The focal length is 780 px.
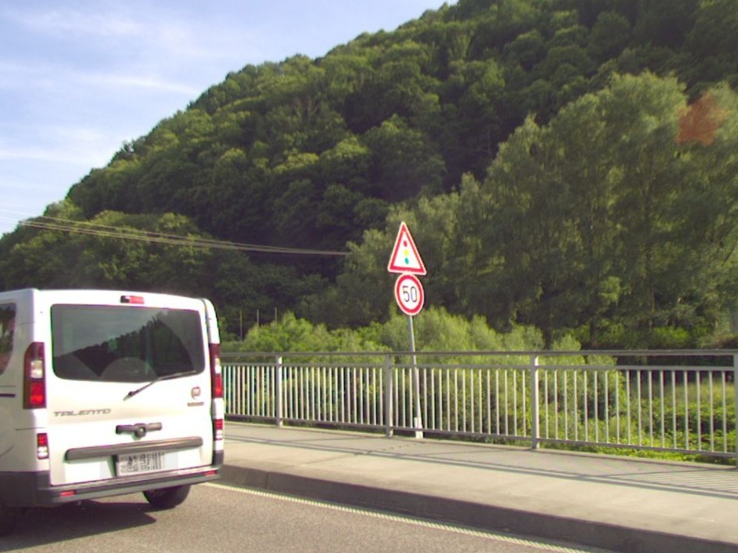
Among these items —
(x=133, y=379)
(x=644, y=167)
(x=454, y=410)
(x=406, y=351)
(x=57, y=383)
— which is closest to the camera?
(x=133, y=379)

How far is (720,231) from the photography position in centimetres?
6845

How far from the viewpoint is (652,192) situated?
7029cm

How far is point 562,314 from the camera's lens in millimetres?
72125

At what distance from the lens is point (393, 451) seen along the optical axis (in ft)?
31.5

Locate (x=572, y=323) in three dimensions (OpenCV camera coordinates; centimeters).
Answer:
(1843, 424, 7124)

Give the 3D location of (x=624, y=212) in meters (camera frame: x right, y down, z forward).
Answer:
(22.38, -5.37, 69.68)

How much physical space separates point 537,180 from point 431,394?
6745 centimetres

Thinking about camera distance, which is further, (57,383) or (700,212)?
(700,212)

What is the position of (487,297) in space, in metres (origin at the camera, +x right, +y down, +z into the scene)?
(11.28, 2.00, 74.73)

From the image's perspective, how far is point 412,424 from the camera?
1106 centimetres

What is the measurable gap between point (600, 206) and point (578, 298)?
14001mm

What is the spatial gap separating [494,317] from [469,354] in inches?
2692

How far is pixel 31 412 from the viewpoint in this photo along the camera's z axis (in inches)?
215

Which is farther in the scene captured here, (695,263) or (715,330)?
(715,330)

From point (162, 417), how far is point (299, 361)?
1.37m

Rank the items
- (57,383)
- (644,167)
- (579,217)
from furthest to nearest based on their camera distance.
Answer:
(579,217) > (644,167) > (57,383)

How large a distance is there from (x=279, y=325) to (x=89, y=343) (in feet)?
5.11

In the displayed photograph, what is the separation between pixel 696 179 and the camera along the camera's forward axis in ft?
228

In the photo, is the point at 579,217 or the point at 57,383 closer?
the point at 57,383

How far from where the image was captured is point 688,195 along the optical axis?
6431 centimetres

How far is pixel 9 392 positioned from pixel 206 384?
1.63 m

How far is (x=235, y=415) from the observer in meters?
5.57
